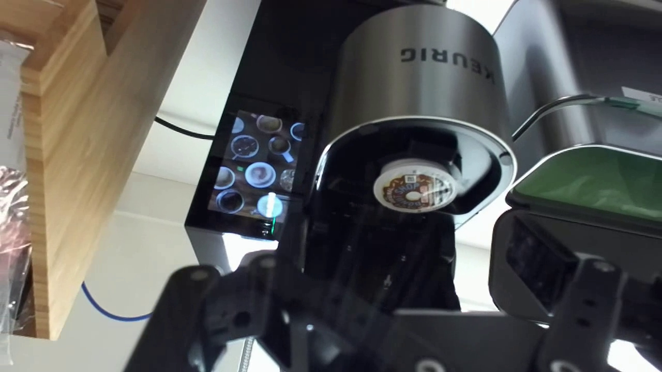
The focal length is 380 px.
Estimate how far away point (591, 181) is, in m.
0.405
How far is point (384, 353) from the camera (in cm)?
7.2
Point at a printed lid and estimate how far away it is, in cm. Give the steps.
Pixel: (415, 186)
Edge pixels: (375, 180), (457, 192)
Span in pixels = √((457 − 375)² + (192 − 180)²) = 83 px
Physical span ≈ 5.0 cm
Depth = focal length × physical span ÷ span in pixels = 380 × 5.0 ÷ 83 = 22.9 cm
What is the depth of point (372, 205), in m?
0.275
